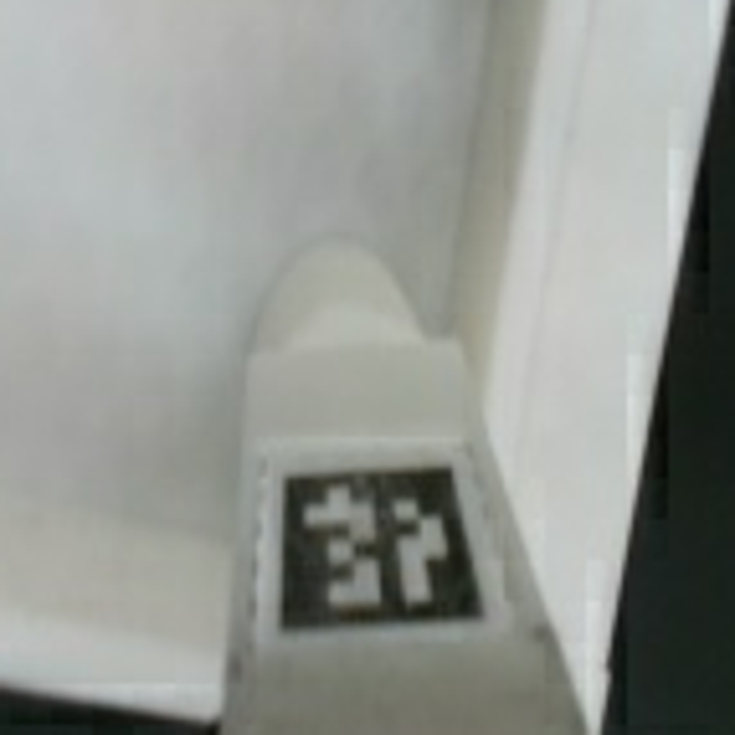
Any idea how far pixel column 141, row 141 is from pixel column 614, row 578? Give it in cm. Answer in a sentence. distance from pixel column 141, row 141 to pixel column 614, row 578 is roughly 9.0 cm
Any idea how far pixel column 722, row 177 is from pixel column 650, row 151? Give it in cm. Answer in a sentence. distance from pixel column 722, row 177 to pixel column 650, row 151 is roughly 3.9 cm
Any idea how far pixel column 639, row 136 is from pixel column 280, row 285? Give it in cm. Answer in a sentence. distance from pixel column 639, row 136 to pixel column 280, row 285 is roughly 6.1 cm
I want to know how far pixel column 557, row 64 is from the camera. Give it in cm. Answer in a sentence. Measured from the camera, pixel column 557, row 64 is 11.9 cm away.
Along the camera's viewing axis, how much farther is pixel column 722, row 177 than pixel column 639, row 136? Give it in cm. Answer in a sentence. The depth of pixel column 722, row 177 exceeds that of pixel column 639, row 136 by 3.1 cm.
Looking at this photo, what's the depth of pixel column 141, row 141? Give it in cm. Answer in a sentence. Seen from the camera, pixel column 141, row 141 lies at a depth of 13.8 cm.
please estimate depth for pixel column 280, row 285
Give it in cm. Answer in a sentence. Pixel column 280, row 285 lies at roughly 14.3 cm from the camera.
